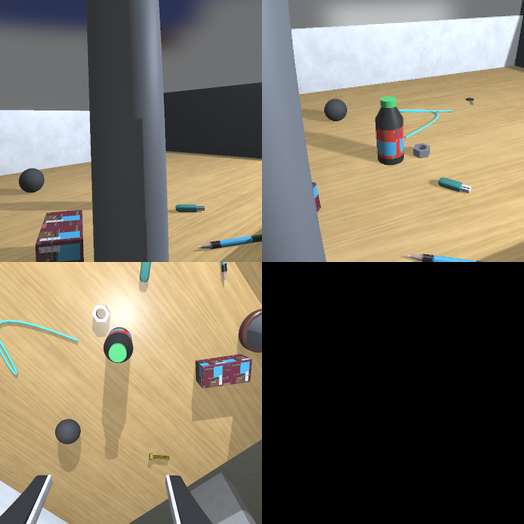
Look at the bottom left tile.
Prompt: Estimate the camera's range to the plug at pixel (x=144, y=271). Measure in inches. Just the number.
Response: 16.3

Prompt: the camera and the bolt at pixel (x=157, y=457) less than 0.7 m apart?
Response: Yep

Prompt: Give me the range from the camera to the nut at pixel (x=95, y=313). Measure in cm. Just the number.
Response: 43.6

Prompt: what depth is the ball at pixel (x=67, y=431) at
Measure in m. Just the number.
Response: 0.503

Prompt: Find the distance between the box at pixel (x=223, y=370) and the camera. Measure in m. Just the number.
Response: 0.458

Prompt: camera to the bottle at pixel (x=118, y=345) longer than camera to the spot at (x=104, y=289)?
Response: Nope

